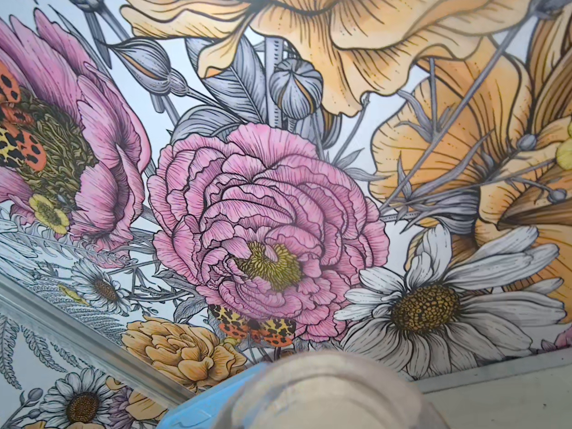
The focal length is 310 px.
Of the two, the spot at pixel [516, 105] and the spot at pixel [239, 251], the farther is the spot at pixel [239, 251].
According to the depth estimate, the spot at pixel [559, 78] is two hundred thirty-two millimetres from the camera.
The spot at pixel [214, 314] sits five hundred thirty-nine millimetres from the camera.
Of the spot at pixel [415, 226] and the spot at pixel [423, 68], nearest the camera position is the spot at pixel [423, 68].
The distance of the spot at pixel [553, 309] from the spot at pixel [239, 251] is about four hundred seventeen millimetres.
